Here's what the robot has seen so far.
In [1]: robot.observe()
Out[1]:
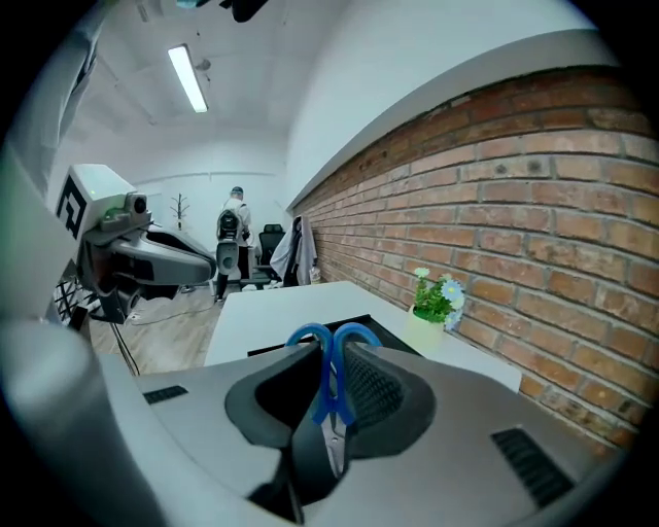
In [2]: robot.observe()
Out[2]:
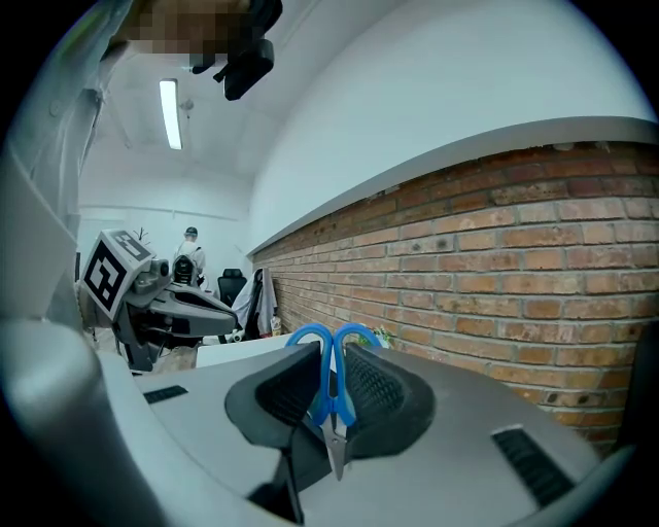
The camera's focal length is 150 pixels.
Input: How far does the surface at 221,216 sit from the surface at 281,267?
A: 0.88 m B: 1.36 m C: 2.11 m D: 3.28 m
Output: C
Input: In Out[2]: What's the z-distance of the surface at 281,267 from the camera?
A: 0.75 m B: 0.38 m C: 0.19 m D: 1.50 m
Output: D
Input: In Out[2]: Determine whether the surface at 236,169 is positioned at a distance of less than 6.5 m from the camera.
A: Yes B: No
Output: A
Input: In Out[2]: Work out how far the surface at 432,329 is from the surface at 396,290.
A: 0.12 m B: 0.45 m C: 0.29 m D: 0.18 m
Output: D
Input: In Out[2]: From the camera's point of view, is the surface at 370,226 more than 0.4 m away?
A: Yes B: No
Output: A
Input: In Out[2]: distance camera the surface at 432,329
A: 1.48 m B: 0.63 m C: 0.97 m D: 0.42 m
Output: D
